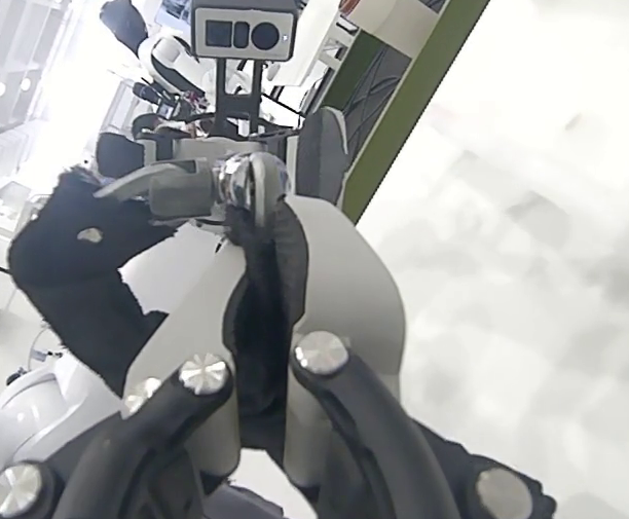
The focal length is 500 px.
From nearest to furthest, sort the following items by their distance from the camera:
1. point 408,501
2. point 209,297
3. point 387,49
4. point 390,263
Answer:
point 408,501
point 209,297
point 390,263
point 387,49

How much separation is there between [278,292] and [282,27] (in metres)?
0.23

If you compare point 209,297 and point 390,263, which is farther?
point 390,263

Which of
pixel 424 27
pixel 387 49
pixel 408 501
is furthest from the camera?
pixel 387 49

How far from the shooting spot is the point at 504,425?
12.32 inches

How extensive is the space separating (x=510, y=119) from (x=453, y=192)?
8.2cm

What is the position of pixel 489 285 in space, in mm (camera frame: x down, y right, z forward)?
(19, 127, 372)

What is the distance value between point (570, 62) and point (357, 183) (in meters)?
0.35

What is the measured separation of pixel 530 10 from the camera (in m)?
0.42

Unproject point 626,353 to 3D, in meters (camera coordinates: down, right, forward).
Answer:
(0.048, 0.161, 0.268)

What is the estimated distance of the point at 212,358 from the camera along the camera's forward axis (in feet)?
0.28

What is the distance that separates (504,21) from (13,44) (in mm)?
7161

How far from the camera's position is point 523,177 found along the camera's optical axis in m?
0.32

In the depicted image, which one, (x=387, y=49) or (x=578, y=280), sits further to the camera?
(x=387, y=49)

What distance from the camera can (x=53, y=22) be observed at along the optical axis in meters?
5.83

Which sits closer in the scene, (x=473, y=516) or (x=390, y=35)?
(x=473, y=516)

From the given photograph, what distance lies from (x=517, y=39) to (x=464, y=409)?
0.31 m

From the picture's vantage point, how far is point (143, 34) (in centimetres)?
226.3

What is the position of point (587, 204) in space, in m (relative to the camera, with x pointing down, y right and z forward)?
(-0.029, 0.141, 0.266)

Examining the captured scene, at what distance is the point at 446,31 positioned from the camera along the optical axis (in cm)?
64.0

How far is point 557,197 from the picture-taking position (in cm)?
28.5

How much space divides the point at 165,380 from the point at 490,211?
0.36m

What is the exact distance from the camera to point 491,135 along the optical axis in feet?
1.26
